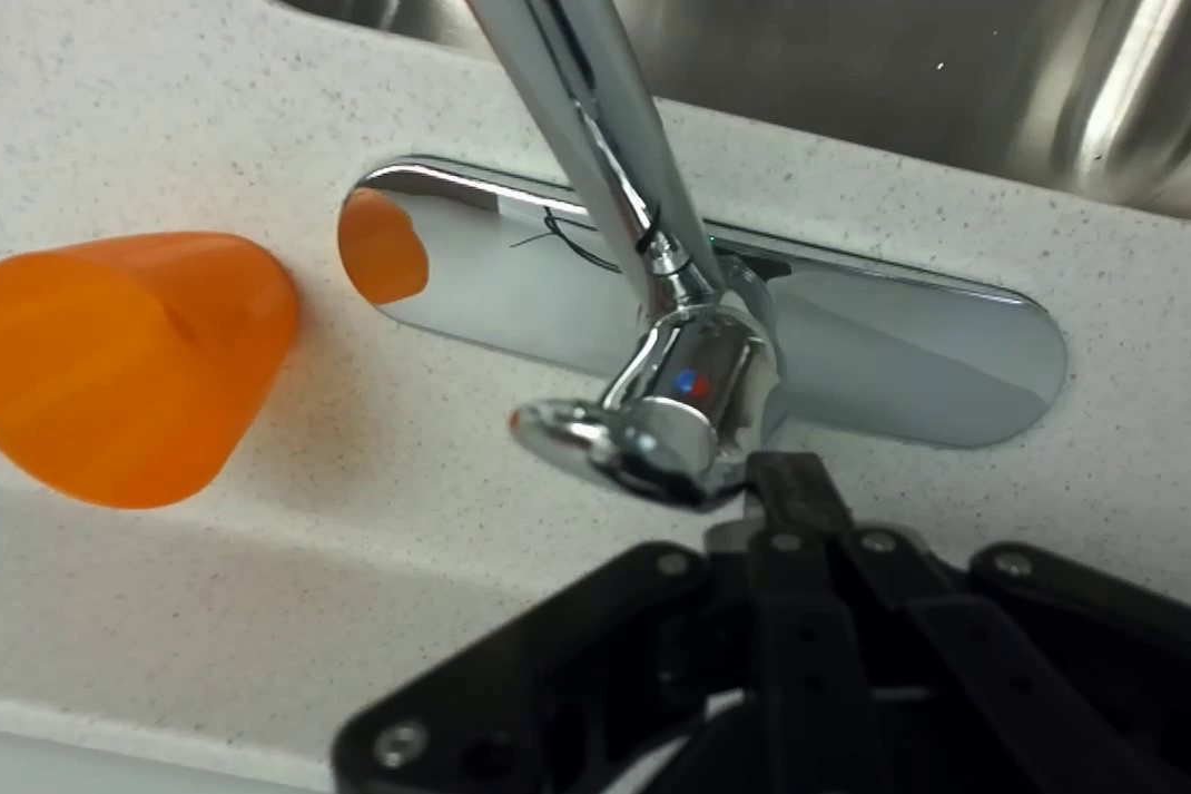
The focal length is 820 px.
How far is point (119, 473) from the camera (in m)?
0.247
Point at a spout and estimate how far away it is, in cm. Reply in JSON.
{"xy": [604, 134], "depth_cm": 18.2}
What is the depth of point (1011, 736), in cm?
8.0
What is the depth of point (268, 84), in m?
0.264
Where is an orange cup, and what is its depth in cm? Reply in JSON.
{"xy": [127, 368], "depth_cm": 26.8}
